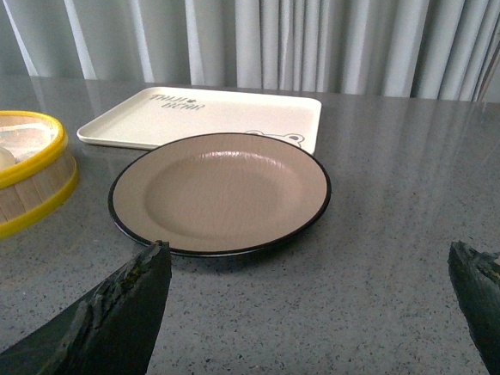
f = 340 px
distance from fingertips to the grey-beige plate seen at [220, 193] = 288mm
